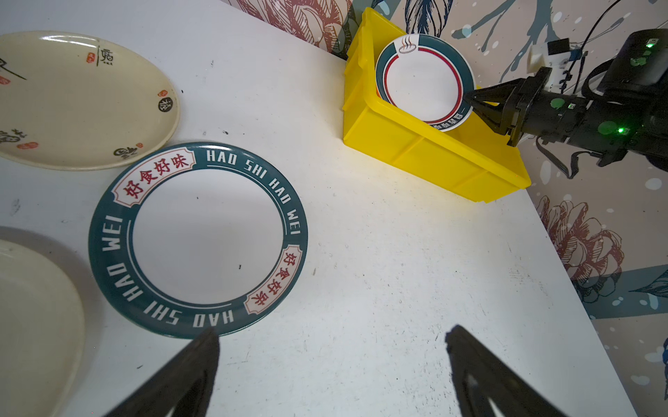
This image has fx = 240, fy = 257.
### If you had to point to where the HAO SHI HAO WEI plate at <198, 236> is, would you point left or right of centre?
Left.

### Would turning the camera left reduce the error in centring the HAO SHI HAO WEI plate at <198, 236>?
Yes.

